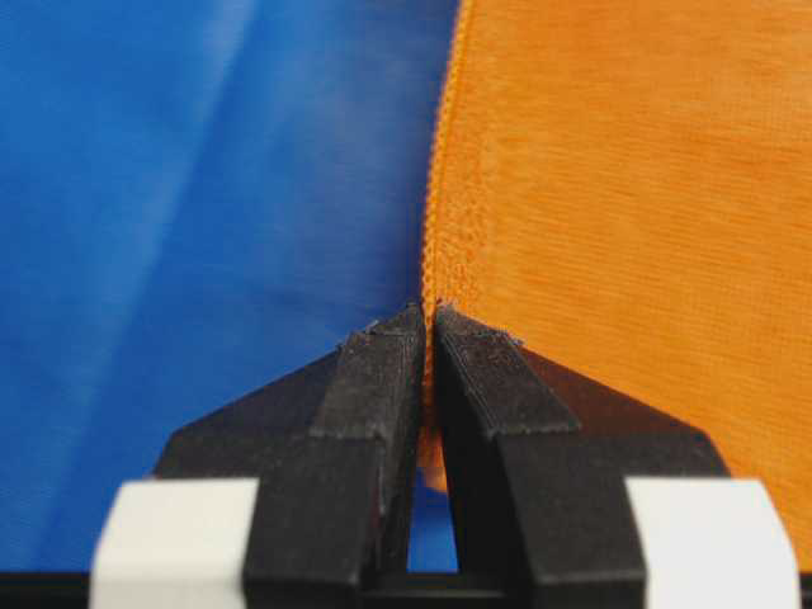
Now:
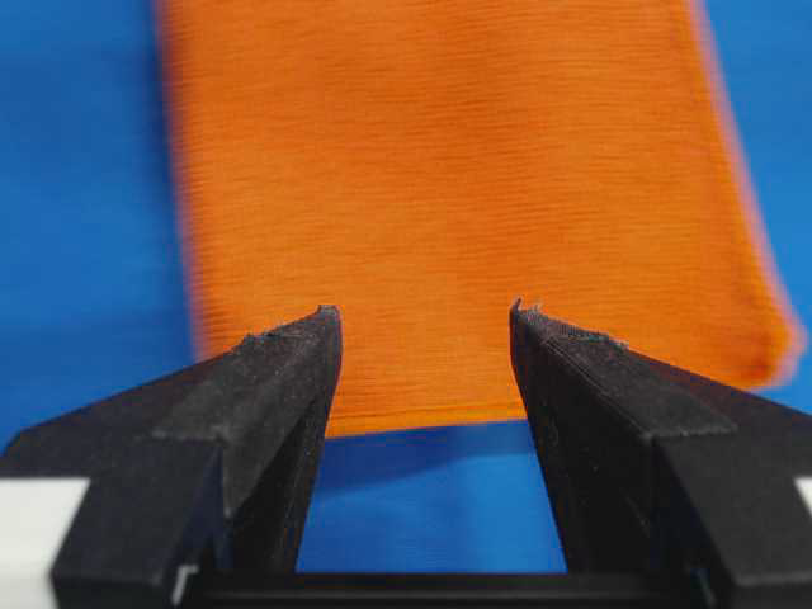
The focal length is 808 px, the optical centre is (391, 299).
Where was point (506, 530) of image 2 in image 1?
out of view
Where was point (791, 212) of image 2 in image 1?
out of view
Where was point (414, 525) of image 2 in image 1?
out of view
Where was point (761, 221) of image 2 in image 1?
out of view
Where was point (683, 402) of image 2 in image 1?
on the gripper
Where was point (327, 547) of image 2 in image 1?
out of view
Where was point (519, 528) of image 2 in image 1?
out of view
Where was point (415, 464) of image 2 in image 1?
out of view
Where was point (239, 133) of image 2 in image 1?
out of view
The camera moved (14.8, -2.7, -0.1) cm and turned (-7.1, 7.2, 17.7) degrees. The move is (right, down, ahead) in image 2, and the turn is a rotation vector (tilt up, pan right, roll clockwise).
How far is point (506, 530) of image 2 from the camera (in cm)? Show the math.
Same point in image 1: out of view, so can't triangulate
Depth ≈ 21.0 cm
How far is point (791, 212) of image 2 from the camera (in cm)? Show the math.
Same point in image 1: out of view, so can't triangulate
Depth ≈ 23.2 cm
